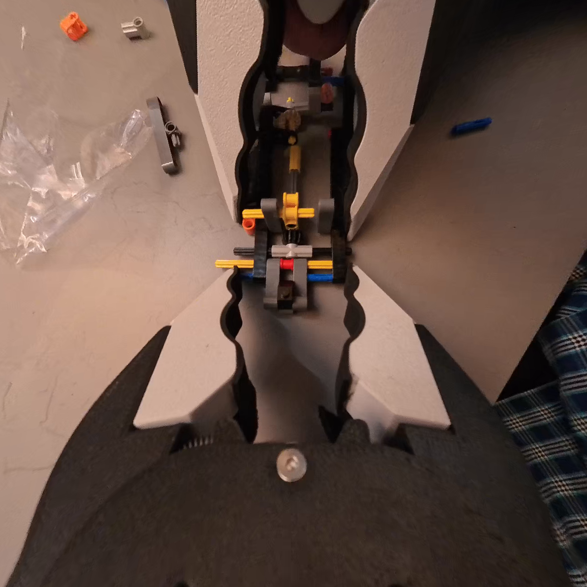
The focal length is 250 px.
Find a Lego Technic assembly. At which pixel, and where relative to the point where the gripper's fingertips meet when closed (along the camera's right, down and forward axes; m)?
[290, 251], offset (-0.002, -0.009, -0.008)

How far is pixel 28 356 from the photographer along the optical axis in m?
0.148

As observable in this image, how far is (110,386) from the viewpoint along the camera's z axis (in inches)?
2.70

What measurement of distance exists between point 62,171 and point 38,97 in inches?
2.48

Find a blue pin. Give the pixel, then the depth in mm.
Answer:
(471, 126), 160 mm

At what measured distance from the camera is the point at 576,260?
0.493ft

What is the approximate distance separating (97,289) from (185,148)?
0.355ft

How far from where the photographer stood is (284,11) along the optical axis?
108 mm

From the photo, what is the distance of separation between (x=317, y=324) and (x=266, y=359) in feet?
0.119

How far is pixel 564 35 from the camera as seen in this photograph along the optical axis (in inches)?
6.81

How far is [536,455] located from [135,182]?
328 millimetres

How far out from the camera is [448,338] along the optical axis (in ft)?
0.477

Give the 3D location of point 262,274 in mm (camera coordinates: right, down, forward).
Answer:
(-18, -11, 143)

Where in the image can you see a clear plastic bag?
(63, 171)

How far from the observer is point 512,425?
0.577 feet

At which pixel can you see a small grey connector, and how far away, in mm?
(133,27), 174 mm

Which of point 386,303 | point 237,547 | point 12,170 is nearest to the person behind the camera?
point 237,547

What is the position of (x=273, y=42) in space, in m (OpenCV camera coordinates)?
(-0.008, -0.103, 0.101)

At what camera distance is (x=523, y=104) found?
16.6 cm

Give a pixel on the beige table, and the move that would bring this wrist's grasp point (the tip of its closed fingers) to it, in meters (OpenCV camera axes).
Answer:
(111,317), offset (-0.112, 0.030, -0.001)

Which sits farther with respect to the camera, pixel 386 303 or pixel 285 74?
pixel 285 74

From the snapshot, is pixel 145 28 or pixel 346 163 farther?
pixel 145 28
